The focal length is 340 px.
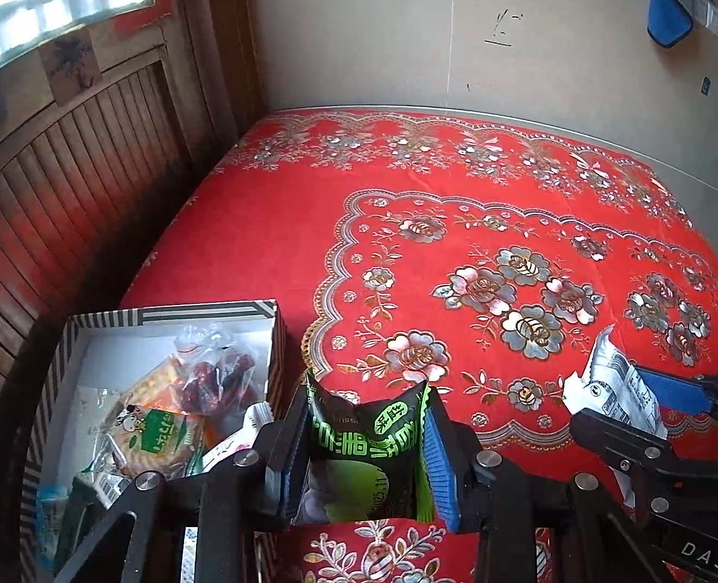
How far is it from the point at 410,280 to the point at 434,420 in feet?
0.68

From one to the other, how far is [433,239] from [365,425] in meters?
0.25

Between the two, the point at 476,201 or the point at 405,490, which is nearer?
the point at 405,490

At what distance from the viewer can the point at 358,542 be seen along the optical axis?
159 millimetres

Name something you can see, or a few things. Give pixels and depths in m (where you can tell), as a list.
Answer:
- striped box (174, 311): 0.238 m
- dark wooden slatted panel (44, 207)
- beige wall (533, 44)
- red floral tablecloth (478, 234): 0.329 m
- cracker pack (158, 441): 0.149 m

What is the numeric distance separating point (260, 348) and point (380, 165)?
0.970 ft

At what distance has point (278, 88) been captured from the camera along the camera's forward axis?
1.911 feet

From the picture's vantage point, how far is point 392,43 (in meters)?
0.50

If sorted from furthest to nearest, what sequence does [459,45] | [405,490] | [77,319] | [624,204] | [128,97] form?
[459,45]
[624,204]
[128,97]
[77,319]
[405,490]

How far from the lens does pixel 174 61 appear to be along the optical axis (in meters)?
0.36

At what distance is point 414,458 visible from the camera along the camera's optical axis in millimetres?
95

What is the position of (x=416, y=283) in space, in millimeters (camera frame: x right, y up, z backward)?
(49, 7, -287)

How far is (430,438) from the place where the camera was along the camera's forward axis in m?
0.09

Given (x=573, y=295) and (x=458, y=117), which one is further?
(x=458, y=117)

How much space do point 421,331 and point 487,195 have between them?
0.728ft

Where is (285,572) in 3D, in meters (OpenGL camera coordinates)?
(-0.046, -0.169, -0.146)

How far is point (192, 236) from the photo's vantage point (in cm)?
34.9

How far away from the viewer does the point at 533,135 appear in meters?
0.51
